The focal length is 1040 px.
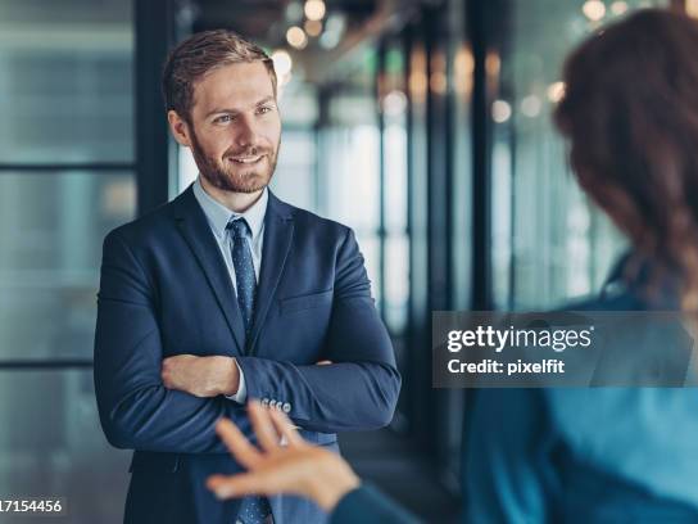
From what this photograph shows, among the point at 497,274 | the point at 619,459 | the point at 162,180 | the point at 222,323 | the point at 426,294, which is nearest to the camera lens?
the point at 619,459

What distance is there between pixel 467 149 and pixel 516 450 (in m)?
4.30

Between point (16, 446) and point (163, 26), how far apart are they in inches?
45.9

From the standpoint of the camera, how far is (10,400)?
9.18 feet

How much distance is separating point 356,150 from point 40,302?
7069mm

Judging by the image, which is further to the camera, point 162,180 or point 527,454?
point 162,180

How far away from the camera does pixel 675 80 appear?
1029mm

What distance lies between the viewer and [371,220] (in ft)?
31.0

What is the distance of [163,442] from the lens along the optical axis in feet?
5.71

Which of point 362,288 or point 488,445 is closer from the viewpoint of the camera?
point 488,445

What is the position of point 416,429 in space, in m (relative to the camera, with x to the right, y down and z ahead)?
(0.45, 1.11, 6.91)

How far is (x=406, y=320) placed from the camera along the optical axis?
7.39m

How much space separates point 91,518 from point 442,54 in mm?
3941

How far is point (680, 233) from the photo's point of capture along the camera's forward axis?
3.39 ft

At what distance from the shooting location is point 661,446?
3.37 ft

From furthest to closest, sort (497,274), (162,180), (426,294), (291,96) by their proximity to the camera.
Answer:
(291,96)
(426,294)
(497,274)
(162,180)

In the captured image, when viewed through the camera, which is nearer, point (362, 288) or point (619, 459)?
point (619, 459)

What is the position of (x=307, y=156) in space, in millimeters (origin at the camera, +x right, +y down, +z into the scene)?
(-496, -1258, 12359)

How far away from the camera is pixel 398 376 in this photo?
6.16ft

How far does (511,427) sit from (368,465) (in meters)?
5.68

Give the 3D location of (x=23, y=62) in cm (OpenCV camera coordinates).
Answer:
(-86, -53, 276)

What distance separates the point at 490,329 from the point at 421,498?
11.7 ft

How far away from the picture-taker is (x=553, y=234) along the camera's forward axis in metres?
3.84
